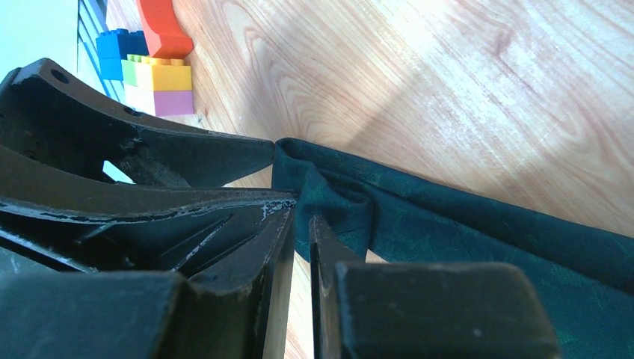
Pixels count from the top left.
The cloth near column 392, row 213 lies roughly 42 mm from the fingertips.
